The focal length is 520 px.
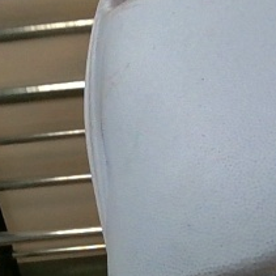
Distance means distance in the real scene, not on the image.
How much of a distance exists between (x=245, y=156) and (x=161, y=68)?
0.029 m

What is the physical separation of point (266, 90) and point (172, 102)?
0.054ft

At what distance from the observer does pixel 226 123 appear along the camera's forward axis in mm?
85

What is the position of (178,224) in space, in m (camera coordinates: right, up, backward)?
(0.006, -0.013, -0.079)

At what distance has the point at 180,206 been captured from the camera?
0.081 m

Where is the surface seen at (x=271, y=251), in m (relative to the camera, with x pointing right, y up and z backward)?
(0.018, -0.015, -0.071)

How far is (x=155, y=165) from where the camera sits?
0.088 meters

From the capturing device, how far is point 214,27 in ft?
0.330

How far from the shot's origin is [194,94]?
0.301ft

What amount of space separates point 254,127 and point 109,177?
0.029 m

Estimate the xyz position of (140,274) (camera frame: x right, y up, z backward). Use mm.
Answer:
(0, -21, -80)

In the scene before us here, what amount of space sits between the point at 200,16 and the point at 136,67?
1.6cm

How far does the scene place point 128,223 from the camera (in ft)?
0.284

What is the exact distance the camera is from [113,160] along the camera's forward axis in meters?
0.098

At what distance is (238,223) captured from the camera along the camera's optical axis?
0.244 feet

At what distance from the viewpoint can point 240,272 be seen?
0.073m
